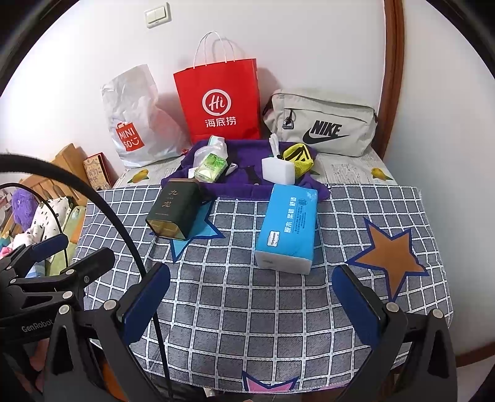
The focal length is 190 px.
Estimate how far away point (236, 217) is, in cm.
39.3
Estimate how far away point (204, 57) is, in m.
0.467
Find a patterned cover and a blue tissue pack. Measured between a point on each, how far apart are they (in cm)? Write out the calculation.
Patterned cover: at (251, 328), depth ≈ 24.9 cm
Blue tissue pack: at (284, 247), depth ≈ 27.4 cm
Offset in the image plane ≈ 13.4 cm
Depth offset = 27.4 − 24.9 = 2.5 cm
Straight-line distance = √(offset in the image plane² + depth offset²) = √(13.4² + 2.5²) = 13.6 cm
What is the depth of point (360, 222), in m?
0.359
